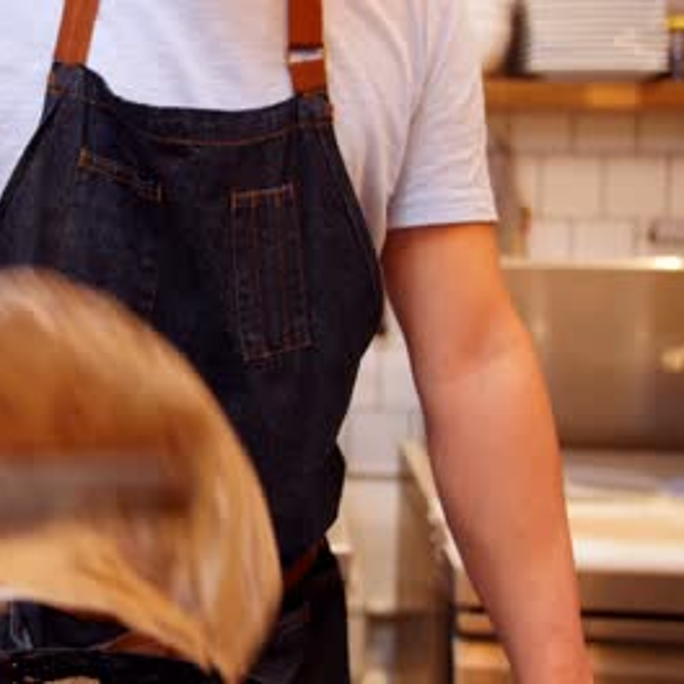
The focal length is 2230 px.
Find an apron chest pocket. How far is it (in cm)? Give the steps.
Pixel: (268, 273)
Opposite edges: (262, 190), (273, 356)
Apparent size = √((273 − 262)² + (356 − 190)²) = 166 px
Physical size ≈ 14.6 cm
Distance = focal length × physical size / apparent size = 2230 × 14.6 / 166 = 196.1 cm
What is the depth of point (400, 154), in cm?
201.8
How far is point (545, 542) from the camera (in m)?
2.00
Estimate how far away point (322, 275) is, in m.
1.98
